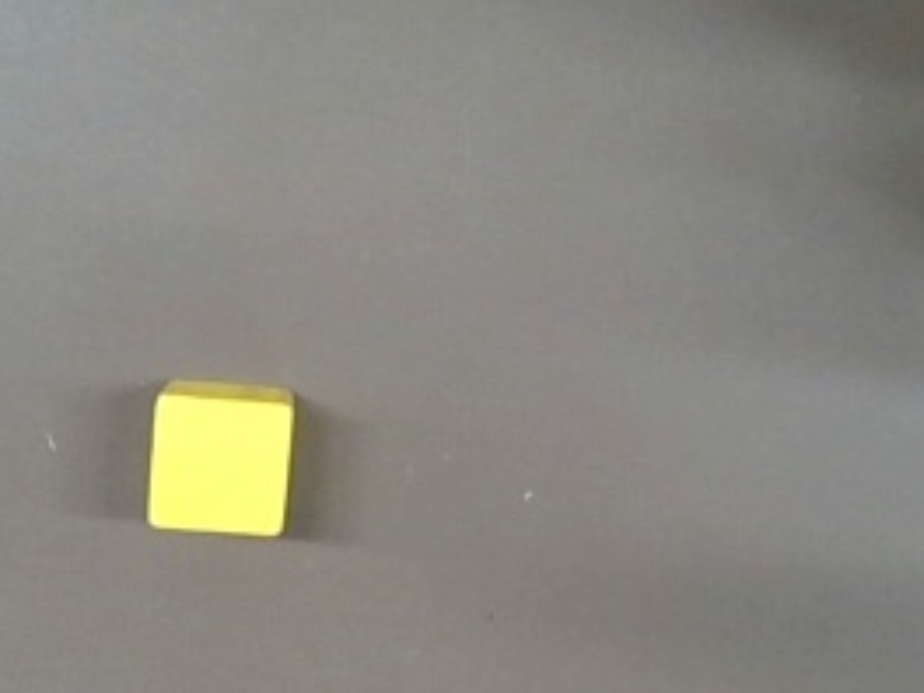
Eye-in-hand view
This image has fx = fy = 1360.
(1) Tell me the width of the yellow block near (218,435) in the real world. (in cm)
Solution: Just about 5.0 cm.
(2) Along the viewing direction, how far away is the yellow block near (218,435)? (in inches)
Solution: Its depth is about 19.4 in.
